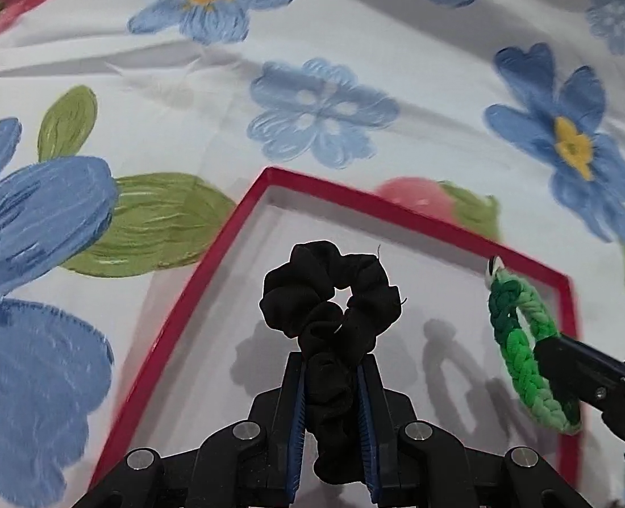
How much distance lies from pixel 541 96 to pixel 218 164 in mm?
365

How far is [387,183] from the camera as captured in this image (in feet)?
0.76

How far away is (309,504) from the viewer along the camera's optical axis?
0.406 feet

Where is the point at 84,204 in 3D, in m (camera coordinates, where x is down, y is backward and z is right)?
(-0.030, -0.172, -0.133)

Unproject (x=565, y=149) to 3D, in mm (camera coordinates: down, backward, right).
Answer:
(-128, -319, 292)

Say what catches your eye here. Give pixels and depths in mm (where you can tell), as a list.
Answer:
- green band [528,350]
- black scrunchie [329,299]
- red-rimmed shallow box [403,211]: 202 mm

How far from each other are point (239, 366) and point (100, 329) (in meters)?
0.07

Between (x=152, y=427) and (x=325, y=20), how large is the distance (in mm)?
322

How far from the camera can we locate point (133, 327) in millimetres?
150

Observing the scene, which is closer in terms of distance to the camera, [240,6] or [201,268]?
[201,268]

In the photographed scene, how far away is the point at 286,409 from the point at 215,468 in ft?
0.09

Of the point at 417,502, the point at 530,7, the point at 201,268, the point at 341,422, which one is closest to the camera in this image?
the point at 417,502

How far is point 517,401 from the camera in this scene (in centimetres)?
16.1

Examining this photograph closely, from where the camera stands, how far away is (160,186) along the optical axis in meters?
0.19

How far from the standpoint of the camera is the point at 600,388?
97mm

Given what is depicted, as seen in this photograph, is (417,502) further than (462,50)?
No

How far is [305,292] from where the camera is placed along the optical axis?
113 millimetres

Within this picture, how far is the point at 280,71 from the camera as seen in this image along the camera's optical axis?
0.804 ft
